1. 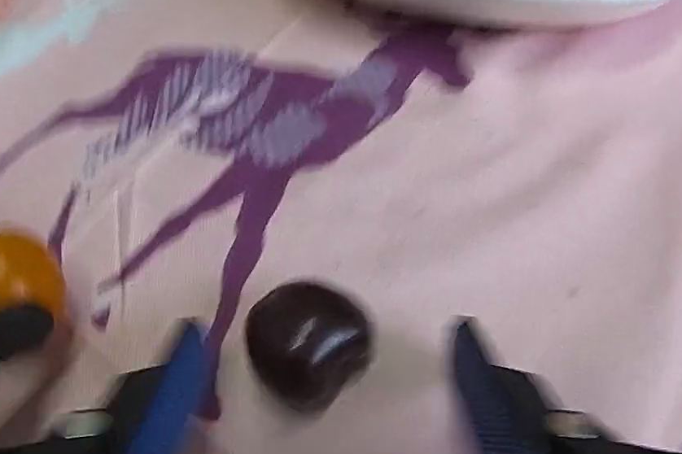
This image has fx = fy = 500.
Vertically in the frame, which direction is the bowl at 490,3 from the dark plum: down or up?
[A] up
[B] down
A
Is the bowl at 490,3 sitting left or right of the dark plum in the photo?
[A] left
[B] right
B
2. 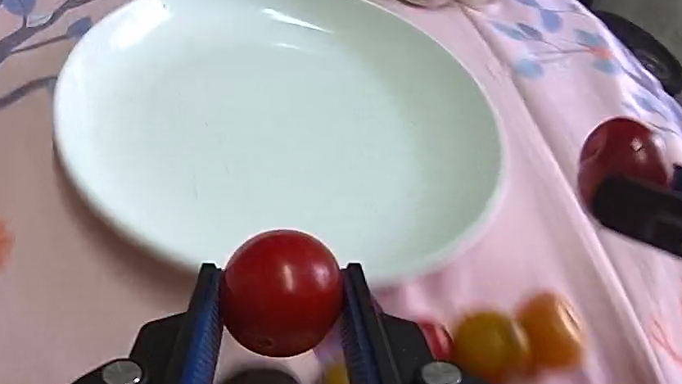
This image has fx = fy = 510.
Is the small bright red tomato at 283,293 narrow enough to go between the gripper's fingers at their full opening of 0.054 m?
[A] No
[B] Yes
B
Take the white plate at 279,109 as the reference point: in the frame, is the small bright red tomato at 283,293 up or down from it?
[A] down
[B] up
A
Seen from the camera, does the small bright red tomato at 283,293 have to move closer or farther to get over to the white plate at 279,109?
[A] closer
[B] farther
B
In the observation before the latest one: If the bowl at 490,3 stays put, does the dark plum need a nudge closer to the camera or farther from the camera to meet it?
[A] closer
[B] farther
B
